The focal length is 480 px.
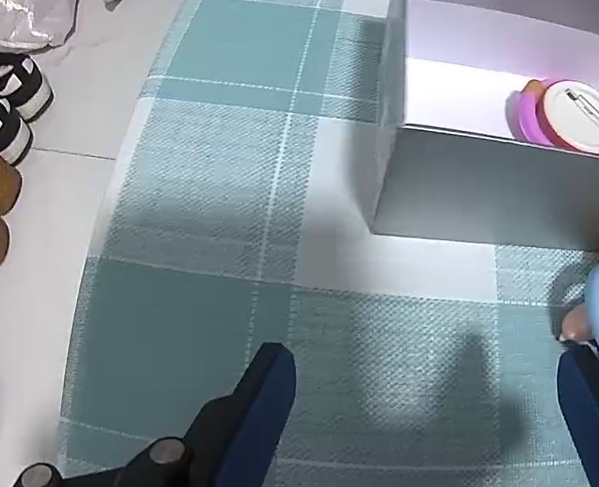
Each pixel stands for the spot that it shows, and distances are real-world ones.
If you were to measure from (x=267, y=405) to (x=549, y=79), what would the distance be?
0.629ft

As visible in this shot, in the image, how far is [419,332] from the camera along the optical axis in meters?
0.160

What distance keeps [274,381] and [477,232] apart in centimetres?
9.8

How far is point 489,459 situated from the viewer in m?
0.140

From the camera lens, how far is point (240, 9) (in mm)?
227

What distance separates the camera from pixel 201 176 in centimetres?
18.6

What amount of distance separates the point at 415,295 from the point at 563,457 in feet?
0.263

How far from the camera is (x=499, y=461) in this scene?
5.51 inches

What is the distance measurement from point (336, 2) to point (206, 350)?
0.182 m

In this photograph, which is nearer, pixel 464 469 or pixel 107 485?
pixel 107 485

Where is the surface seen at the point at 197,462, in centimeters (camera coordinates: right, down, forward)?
(-2.0, 3.9, 8.0)

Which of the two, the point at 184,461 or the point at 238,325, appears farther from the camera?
the point at 238,325

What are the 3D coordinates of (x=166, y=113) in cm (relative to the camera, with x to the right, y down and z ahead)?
(-5.9, -5.4, 19.9)

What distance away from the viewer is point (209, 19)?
8.79 inches

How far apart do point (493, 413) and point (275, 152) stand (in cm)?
12.8

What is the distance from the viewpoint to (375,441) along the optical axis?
0.478ft

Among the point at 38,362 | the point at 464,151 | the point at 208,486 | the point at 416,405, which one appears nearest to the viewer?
the point at 208,486

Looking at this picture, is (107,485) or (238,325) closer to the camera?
(107,485)

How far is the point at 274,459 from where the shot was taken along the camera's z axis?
0.471 ft

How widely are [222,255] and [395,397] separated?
0.255 ft

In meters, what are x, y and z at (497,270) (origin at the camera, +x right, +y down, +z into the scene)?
(0.073, 0.011, 0.169)

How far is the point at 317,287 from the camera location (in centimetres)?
16.8

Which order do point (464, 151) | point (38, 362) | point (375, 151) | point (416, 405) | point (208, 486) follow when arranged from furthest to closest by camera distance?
1. point (38, 362)
2. point (375, 151)
3. point (416, 405)
4. point (464, 151)
5. point (208, 486)
